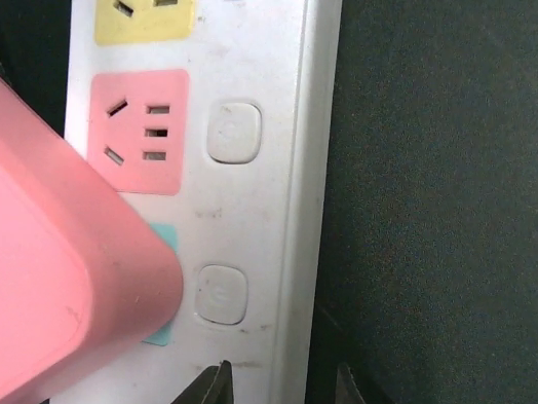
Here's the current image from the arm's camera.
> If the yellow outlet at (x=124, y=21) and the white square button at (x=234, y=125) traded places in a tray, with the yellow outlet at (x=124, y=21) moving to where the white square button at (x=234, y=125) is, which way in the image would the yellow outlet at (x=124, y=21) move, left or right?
right
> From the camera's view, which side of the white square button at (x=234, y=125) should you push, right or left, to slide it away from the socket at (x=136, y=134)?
left
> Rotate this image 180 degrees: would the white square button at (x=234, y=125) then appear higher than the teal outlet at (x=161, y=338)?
no
